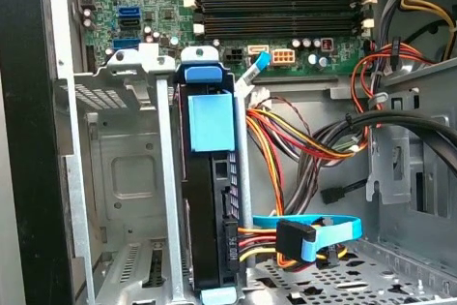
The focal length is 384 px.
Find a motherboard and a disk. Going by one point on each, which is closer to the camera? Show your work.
Motherboard: pixel (273, 9), depth ≈ 31.1 cm
Disk: pixel (212, 211), depth ≈ 18.5 cm
Comparison: 18.5 < 31.1
Answer: disk
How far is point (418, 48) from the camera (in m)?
0.347
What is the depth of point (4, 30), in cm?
14.8
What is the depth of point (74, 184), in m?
0.162
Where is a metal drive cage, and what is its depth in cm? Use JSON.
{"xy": [122, 183], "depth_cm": 32.6}
